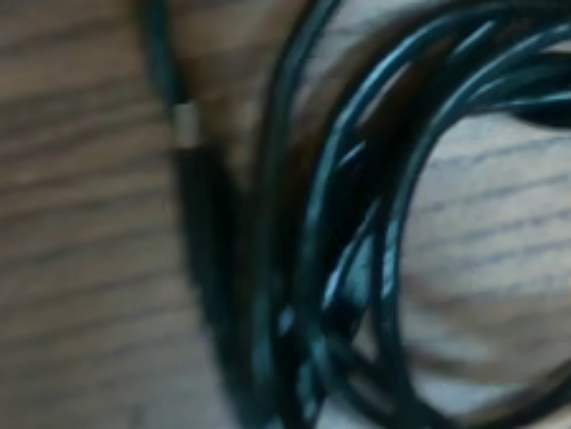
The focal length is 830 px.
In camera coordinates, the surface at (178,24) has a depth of 15 centimetres.
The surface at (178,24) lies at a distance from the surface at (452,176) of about 6 centimetres.
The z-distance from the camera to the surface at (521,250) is 16 centimetres.
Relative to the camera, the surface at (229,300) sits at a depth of 16 centimetres.
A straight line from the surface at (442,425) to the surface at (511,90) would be 7 centimetres long.
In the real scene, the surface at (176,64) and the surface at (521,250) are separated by 7 centimetres, point to point.
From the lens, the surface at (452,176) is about 16 centimetres away.
